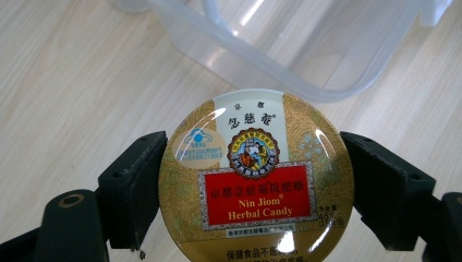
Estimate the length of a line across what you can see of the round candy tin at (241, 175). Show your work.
Physical size ≈ 6.4 cm
Opposite edges: (160, 175), (352, 175)
Apparent size = 352 - 160 = 192 px
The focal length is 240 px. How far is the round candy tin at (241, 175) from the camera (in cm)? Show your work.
Depth = focal length * physical size / apparent size = 240 * 6.4 / 192 = 8.0 cm
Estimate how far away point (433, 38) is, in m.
0.250
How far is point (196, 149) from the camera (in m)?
0.079
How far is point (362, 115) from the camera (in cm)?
24.0
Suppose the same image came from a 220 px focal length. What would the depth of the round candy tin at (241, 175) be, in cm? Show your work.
Depth = focal length * physical size / apparent size = 220 * 6.4 / 192 = 7.3 cm
